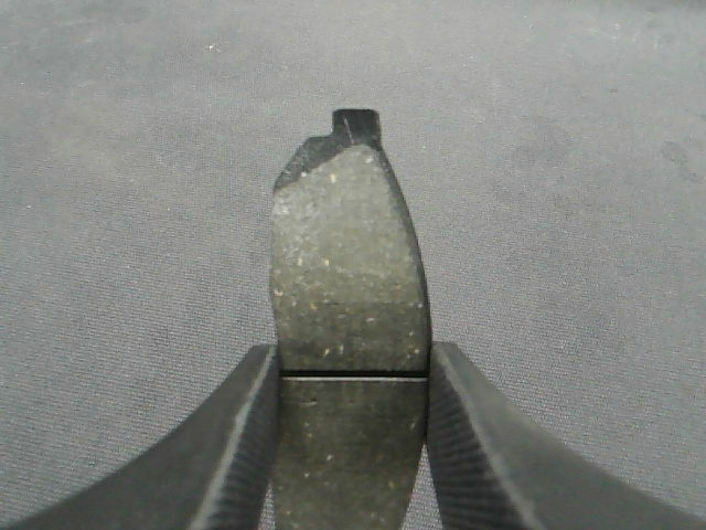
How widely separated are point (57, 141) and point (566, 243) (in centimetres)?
41.2

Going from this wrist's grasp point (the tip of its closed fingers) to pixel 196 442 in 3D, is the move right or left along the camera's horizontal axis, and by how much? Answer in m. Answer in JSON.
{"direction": "left", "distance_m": 0.022}

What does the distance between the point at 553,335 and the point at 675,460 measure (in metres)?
0.094

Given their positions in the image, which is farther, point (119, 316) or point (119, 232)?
point (119, 232)

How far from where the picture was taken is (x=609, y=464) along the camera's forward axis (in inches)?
12.17

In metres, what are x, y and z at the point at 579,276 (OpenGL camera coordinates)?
(0.157, -0.021, -0.380)

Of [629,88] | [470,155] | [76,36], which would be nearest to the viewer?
[470,155]

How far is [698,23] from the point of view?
0.560 metres

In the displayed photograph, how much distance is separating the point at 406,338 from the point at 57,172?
408mm

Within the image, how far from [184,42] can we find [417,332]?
1.652 ft

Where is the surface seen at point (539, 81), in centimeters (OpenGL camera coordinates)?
(17.1, 15.2, -50.3)

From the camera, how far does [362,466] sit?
0.402ft

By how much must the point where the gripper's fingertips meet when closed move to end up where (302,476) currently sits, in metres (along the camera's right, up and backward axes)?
(-0.011, -0.021, -0.003)

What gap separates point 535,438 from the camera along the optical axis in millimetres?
81

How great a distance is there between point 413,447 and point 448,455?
2.9cm

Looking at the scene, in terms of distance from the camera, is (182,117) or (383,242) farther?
(182,117)

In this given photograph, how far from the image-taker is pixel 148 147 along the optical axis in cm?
45.2

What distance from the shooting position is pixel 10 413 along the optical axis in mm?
326

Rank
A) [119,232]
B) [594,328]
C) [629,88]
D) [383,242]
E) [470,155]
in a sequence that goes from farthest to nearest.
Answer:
[629,88] → [470,155] → [119,232] → [594,328] → [383,242]

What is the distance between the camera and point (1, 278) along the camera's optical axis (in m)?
0.379

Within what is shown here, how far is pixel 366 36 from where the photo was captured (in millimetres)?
544

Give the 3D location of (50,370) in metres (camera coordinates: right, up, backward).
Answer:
(-0.188, -0.077, -0.341)

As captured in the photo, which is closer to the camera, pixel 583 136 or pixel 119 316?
pixel 119 316

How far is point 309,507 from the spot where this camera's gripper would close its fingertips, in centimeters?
3.1

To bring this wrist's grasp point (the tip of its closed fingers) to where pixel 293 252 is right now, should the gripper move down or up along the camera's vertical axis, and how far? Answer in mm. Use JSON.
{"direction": "up", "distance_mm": 29}

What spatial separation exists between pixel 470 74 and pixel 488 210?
164 mm

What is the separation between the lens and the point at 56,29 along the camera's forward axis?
549mm
